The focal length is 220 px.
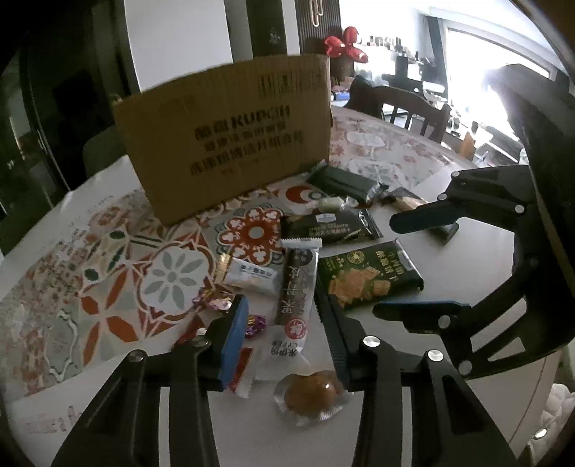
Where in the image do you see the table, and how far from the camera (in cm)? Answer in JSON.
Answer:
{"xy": [467, 251], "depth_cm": 16.8}

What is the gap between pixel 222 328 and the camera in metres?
0.086

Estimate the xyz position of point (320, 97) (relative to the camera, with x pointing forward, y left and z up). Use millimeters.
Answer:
(208, -41, 167)

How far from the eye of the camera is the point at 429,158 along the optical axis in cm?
30.0

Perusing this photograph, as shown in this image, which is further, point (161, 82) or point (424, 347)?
point (161, 82)

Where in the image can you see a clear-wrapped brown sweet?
(311,393)

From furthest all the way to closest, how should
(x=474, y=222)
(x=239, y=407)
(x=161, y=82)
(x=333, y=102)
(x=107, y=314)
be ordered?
(x=333, y=102), (x=161, y=82), (x=474, y=222), (x=107, y=314), (x=239, y=407)

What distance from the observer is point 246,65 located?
151 mm

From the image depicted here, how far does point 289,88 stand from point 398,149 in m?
0.237

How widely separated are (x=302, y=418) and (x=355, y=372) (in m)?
0.072

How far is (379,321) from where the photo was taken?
0.455 ft

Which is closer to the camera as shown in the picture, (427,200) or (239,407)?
(239,407)

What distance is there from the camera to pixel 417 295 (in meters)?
0.148

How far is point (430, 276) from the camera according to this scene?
0.158 metres

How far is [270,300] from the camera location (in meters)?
0.158

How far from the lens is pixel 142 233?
0.753 ft

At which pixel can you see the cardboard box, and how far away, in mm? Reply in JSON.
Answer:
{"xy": [230, 136], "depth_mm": 195}

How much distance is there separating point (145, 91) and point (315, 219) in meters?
0.193

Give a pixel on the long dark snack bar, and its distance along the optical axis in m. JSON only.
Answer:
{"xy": [298, 287], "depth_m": 0.148}

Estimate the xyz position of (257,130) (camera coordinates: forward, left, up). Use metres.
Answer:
(0.205, 0.029, 0.116)

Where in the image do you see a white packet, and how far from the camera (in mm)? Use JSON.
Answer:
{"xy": [253, 276], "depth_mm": 161}

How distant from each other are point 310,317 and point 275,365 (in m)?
0.044
